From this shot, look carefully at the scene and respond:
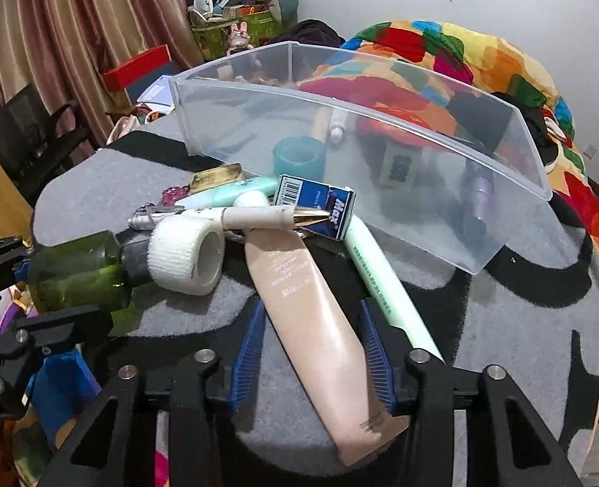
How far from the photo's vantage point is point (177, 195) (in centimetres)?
17.4

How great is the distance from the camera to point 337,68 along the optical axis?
0.238 meters

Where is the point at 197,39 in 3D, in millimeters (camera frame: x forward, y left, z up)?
(1383, 750, 1450)

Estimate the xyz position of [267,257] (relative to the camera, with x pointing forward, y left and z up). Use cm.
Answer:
(13.0, 1.6, -0.7)

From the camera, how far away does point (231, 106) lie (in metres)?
0.155

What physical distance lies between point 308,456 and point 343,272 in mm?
94

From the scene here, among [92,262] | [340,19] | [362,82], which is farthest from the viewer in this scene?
[340,19]

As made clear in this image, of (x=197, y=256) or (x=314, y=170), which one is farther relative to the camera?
(x=314, y=170)

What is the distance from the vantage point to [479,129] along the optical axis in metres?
0.195

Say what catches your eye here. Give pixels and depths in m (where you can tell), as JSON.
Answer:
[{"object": "pale green tube", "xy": [383, 286], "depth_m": 0.118}, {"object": "chair", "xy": [26, 139]}, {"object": "patchwork quilt", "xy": [444, 53], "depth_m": 0.549}, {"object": "clear plastic bin", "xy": [526, 148]}, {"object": "white tape roll", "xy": [185, 256], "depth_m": 0.103}, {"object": "white pen", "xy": [263, 217], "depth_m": 0.123}]

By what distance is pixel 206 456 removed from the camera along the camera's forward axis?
0.141 feet

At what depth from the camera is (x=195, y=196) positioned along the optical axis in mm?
163

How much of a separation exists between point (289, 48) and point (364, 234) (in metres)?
0.245

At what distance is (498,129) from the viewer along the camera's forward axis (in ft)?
0.600

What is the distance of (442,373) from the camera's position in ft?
0.214

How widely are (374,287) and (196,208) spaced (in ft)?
0.372

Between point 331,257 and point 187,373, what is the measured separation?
0.324 feet

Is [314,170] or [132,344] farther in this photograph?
[314,170]
